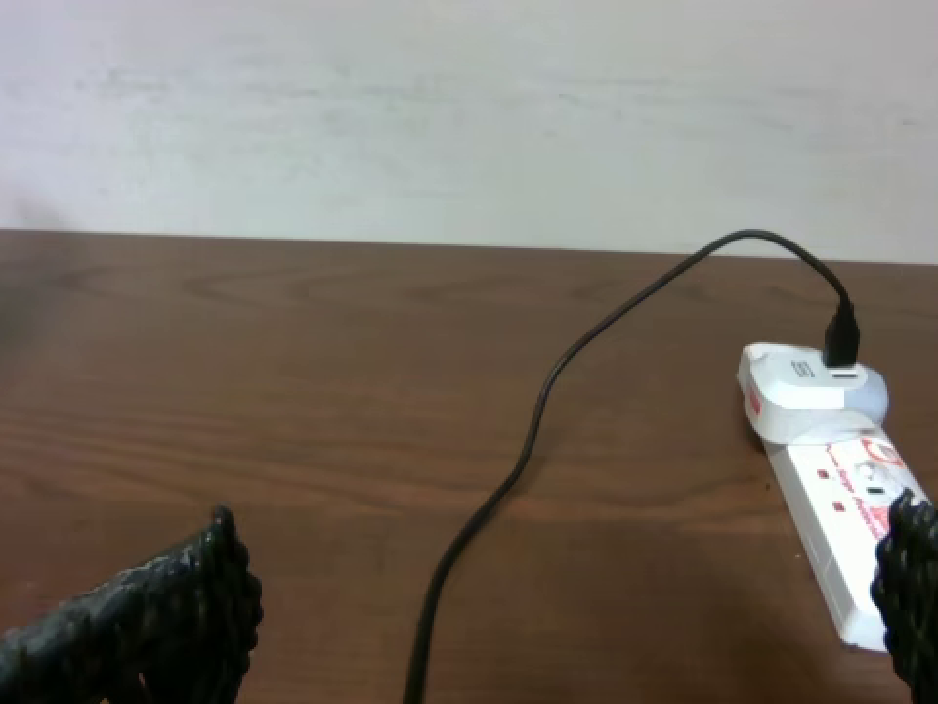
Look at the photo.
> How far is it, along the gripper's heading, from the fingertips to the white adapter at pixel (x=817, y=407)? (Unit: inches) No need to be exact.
8 in
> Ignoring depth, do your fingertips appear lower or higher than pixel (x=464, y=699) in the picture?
higher
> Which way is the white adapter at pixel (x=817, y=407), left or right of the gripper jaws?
right
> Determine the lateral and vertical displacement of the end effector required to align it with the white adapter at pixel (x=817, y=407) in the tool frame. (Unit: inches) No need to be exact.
right 5 in, down 4 in
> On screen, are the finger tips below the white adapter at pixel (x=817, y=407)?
yes
